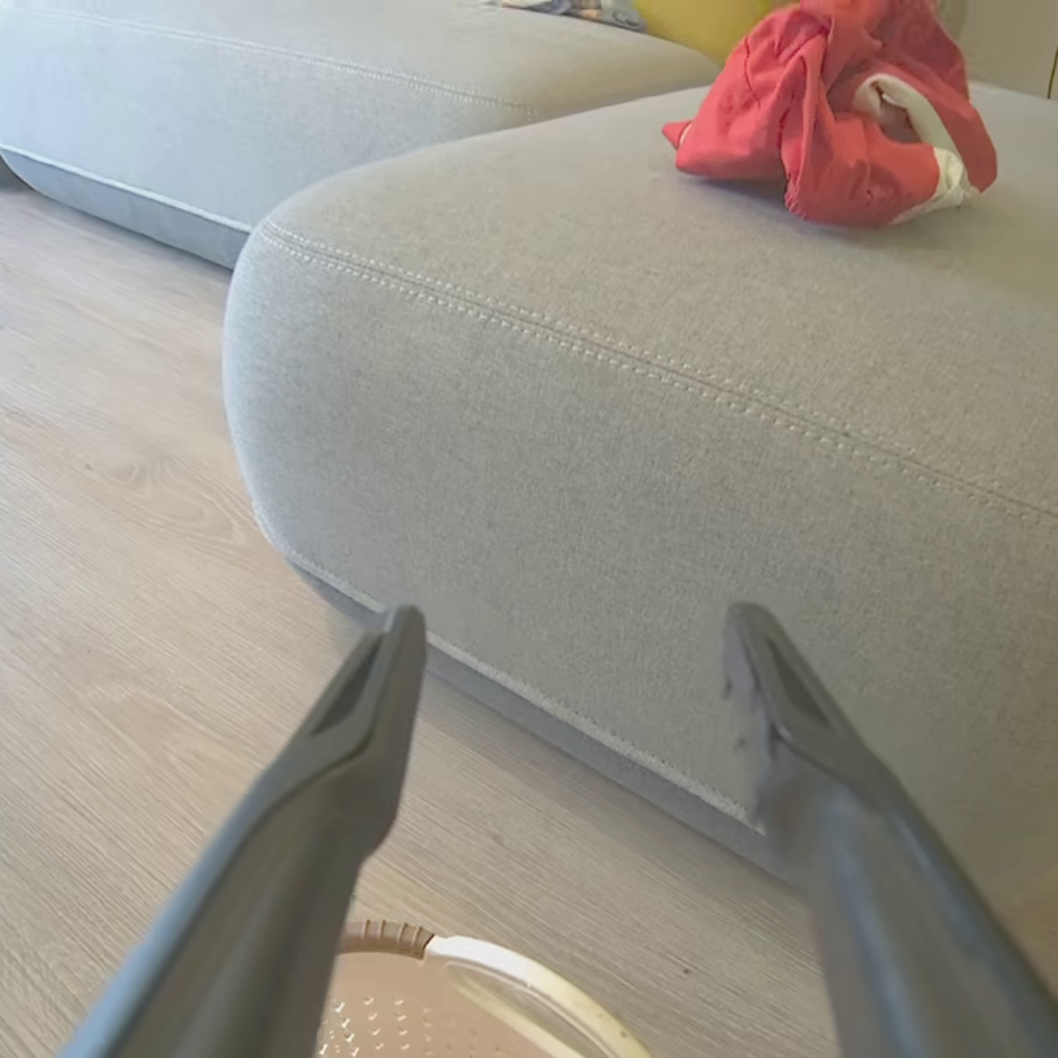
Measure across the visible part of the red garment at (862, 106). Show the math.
Real size ≈ 15.9 cm
Endpoints: (681, 169), (963, 72)
Size in pixels = √((963 - 681)² + (169 - 72)²) = 298 px
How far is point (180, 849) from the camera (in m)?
0.476
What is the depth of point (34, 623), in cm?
59.8
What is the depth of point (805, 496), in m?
0.309
